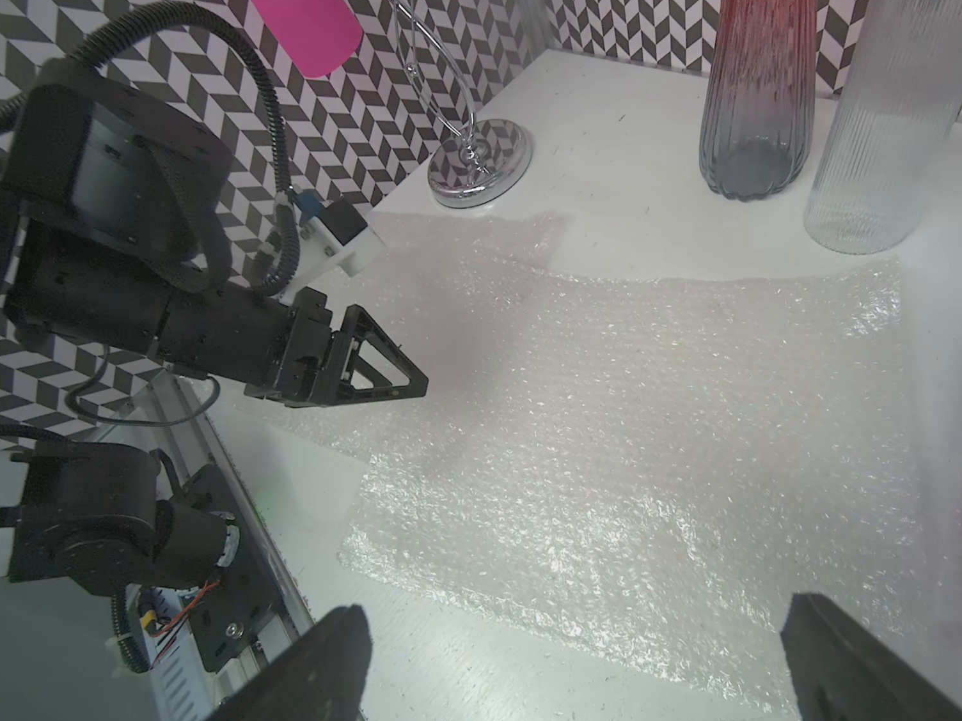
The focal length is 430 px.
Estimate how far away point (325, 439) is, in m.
0.42
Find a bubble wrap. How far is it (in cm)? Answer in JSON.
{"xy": [648, 465], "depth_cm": 32.6}
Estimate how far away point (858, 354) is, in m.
0.33
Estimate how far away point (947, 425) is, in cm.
28.7
